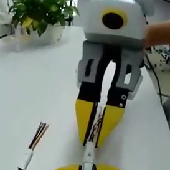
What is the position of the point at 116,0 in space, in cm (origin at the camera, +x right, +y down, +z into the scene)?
(3.2, -9.3, 11.8)

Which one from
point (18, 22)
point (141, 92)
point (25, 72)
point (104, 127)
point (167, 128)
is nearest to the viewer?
point (104, 127)

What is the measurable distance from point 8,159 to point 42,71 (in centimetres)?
30.2

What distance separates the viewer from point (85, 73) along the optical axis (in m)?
0.161

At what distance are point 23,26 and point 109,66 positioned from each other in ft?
1.519

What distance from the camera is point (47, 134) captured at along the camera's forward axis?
0.203 meters

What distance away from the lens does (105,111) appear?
13.8cm

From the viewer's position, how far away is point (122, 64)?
6.23 inches

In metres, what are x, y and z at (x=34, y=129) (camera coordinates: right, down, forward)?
(-0.091, 0.075, 0.209)

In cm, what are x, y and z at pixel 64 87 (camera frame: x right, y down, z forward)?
(-5.1, 0.6, 33.5)

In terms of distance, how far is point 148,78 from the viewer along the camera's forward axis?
449 millimetres

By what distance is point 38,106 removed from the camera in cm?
26.1

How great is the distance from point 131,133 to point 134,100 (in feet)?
0.365

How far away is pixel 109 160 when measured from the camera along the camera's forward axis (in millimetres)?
170

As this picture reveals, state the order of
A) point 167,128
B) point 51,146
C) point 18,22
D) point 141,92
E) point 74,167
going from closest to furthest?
point 74,167
point 51,146
point 167,128
point 141,92
point 18,22

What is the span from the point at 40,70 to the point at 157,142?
39.1cm

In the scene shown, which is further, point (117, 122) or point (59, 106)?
point (59, 106)

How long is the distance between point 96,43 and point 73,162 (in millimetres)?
170

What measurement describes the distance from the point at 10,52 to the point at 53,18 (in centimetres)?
28.8

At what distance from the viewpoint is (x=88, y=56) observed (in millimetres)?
169

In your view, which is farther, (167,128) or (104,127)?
(167,128)

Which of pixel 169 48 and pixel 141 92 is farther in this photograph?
pixel 169 48

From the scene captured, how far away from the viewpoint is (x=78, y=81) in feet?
0.518
